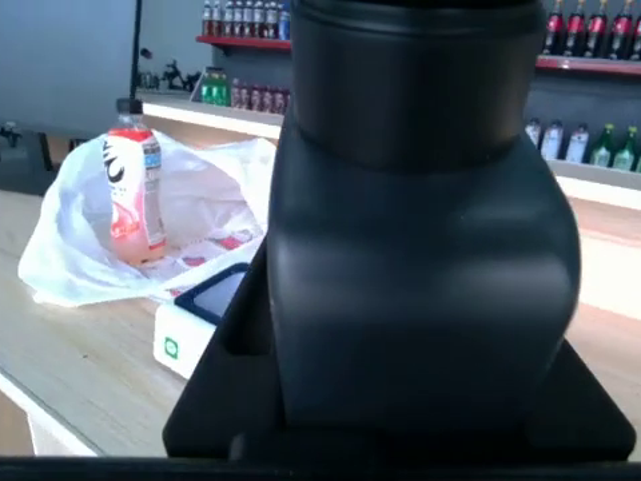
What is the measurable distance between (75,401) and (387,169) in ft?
1.282

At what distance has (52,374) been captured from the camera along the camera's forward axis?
1.278ft

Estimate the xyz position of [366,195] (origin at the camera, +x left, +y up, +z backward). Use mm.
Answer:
(-6, 6, -60)

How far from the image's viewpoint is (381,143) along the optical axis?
0.060 meters

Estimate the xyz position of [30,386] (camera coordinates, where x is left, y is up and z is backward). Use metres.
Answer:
(0.239, -0.121, -0.374)

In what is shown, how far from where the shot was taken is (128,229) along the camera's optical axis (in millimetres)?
586

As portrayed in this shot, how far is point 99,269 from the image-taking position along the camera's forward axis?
54.8 cm

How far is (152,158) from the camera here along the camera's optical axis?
57.4cm

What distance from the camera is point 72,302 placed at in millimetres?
474

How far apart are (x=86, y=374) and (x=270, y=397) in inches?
15.11

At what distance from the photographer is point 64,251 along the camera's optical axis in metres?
0.543

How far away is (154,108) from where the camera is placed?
32.32 inches

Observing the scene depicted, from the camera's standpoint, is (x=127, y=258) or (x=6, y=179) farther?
(x=6, y=179)

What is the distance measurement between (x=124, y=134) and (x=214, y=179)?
166 mm

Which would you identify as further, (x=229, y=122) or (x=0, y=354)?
(x=229, y=122)

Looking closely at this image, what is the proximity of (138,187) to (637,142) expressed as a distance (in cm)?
187.1

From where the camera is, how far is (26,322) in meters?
0.460

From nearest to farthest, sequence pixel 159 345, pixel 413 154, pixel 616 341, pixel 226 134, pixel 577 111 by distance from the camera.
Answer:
pixel 413 154 < pixel 159 345 < pixel 616 341 < pixel 226 134 < pixel 577 111

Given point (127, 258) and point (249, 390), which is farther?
point (127, 258)

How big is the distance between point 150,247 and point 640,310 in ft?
2.082

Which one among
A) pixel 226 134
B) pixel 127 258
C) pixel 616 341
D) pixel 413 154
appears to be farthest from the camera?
pixel 226 134

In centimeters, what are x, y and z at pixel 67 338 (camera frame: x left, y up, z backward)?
(24.5, -9.5, -43.7)

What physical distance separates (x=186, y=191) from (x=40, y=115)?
1.351ft
